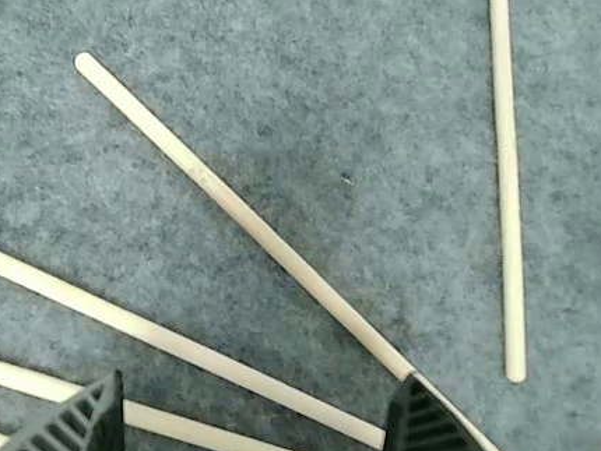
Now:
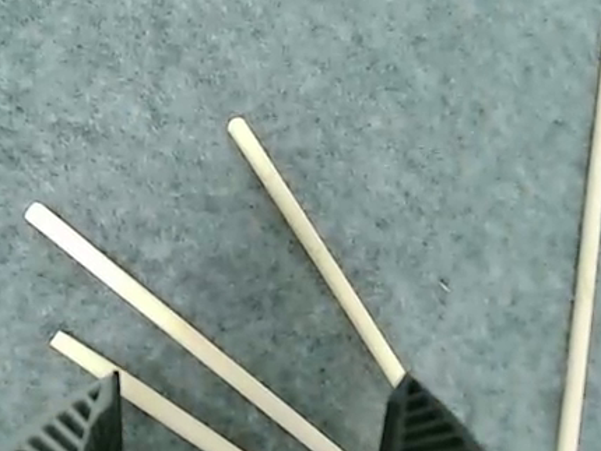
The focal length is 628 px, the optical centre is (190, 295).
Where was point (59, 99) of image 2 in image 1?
out of view
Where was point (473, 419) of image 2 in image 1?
[403, 313]
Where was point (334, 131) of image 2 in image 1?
[193, 46]
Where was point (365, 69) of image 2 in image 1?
out of view
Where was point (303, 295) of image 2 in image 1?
[192, 225]
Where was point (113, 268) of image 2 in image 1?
out of view
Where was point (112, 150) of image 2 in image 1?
out of view
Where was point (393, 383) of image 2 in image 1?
[307, 294]
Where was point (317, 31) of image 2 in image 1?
out of view
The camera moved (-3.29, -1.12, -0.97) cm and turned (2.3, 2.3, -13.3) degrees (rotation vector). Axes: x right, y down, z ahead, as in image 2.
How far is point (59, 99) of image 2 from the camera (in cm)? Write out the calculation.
Same point in image 1: out of view, so can't triangulate
Estimated depth: about 15.9 cm
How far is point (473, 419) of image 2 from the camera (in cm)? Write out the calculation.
Same point in image 1: (403, 313)
Lens distortion: small
Without the rotation = (403, 313) rotated by (-2.3, -2.3, 13.3) degrees = (364, 383)
Shift in x = 364 - 473 = -109 px
Pixels from centre = 364 - 190 = 174 px
Depth = (focal length * move right - pixels from centre * move ahead) / shift = (628 * (-3.29) - 174 * (-0.97)) / (-109) = (-2066.12 - (-168.78)) / (-109) = -1897.34 / (-109) = 17.4 cm
